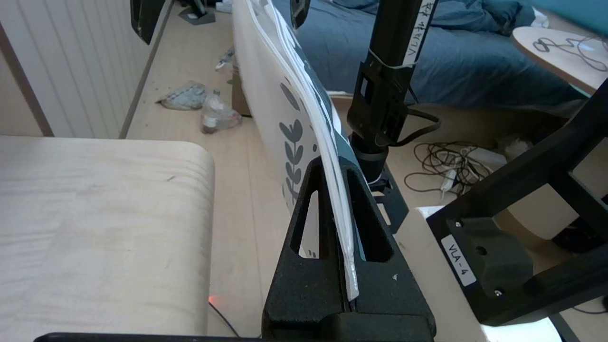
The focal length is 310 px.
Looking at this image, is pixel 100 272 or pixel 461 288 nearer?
pixel 461 288

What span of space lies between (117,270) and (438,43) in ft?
5.16

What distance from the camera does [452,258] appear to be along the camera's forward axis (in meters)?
0.24

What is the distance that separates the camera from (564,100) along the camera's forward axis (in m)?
1.72

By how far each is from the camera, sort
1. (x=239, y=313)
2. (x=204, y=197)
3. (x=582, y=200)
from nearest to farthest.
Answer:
(x=582, y=200) → (x=204, y=197) → (x=239, y=313)

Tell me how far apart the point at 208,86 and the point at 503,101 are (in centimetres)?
195.6

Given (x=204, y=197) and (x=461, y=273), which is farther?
(x=204, y=197)

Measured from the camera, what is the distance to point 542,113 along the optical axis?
1.86 meters

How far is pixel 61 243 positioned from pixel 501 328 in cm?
36.2

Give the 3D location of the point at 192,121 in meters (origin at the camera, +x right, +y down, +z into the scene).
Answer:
(-0.715, -0.334, 1.958)

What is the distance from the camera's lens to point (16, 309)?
0.23 m

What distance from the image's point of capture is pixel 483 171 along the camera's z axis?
1.76m

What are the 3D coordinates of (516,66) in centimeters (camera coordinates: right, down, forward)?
(104.4, -53.7, 154.0)

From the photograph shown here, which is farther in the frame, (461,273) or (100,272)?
(100,272)

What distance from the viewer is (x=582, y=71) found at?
1.02m

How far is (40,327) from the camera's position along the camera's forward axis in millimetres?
226

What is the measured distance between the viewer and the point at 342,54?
4.667 ft

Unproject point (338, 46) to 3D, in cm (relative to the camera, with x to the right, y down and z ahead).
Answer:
(14.5, -57.6, 140.0)

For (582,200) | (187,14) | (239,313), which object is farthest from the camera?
(187,14)

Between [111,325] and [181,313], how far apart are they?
5.0cm

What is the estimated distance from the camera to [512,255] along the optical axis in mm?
232

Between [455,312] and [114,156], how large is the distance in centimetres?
39.1

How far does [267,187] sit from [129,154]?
1.05 meters
